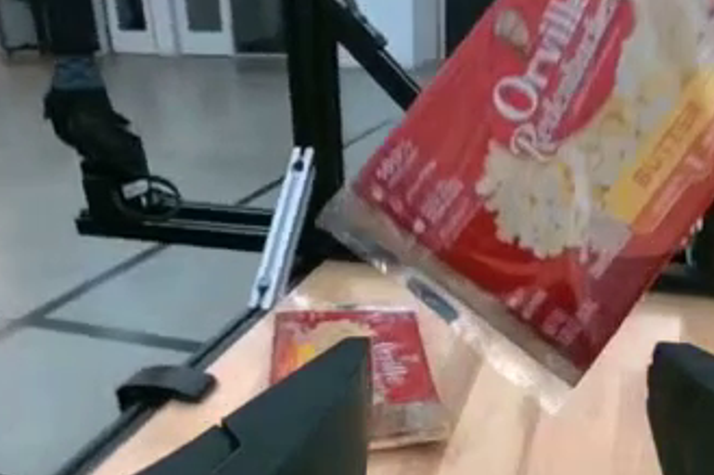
Determine the left-right offset of the packet near 409,417 from the fingertips.
[1] 29 mm to the right
[2] 29 mm to the left
[2]
How far away along the pointing direction is the packet near 409,417 from the gripper fingertips?
[1] 141 mm
[2] 248 mm
[2]
